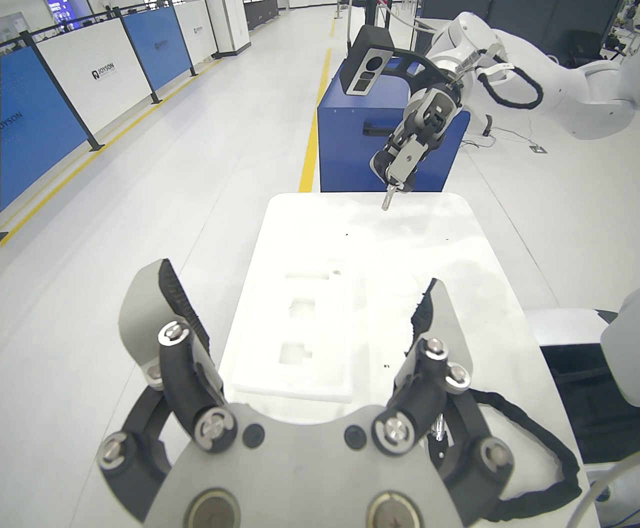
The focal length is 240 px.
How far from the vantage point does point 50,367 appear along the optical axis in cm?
109.7

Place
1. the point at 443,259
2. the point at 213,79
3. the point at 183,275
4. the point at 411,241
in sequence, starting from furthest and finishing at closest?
the point at 213,79 → the point at 183,275 → the point at 411,241 → the point at 443,259

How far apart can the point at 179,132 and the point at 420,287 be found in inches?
125.58

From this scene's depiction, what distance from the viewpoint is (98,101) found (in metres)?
2.631

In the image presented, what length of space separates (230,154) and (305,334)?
89.53 inches

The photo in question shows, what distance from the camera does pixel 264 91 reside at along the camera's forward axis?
3257 millimetres

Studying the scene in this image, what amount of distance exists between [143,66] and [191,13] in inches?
72.02

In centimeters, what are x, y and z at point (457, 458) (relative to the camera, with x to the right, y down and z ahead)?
(4.3, 5.4, 6.4)

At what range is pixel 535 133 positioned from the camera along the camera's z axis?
6.997 feet

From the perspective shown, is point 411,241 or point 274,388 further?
point 411,241

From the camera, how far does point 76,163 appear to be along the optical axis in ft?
8.128

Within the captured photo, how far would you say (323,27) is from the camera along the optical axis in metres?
5.428

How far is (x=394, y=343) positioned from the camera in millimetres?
450

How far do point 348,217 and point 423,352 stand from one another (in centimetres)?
63.7

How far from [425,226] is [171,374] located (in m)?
0.694

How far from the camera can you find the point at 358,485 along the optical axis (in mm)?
50

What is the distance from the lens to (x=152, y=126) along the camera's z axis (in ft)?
9.514

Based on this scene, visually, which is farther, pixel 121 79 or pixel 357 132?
pixel 121 79

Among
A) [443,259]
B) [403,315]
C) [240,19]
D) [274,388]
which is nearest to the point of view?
[274,388]

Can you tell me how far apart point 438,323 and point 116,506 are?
4.273 ft

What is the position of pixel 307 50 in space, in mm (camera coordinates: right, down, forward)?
(23, -4336, 4560)

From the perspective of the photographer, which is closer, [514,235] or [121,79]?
[514,235]

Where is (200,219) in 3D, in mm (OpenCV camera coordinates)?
(-749, -344, 1681)
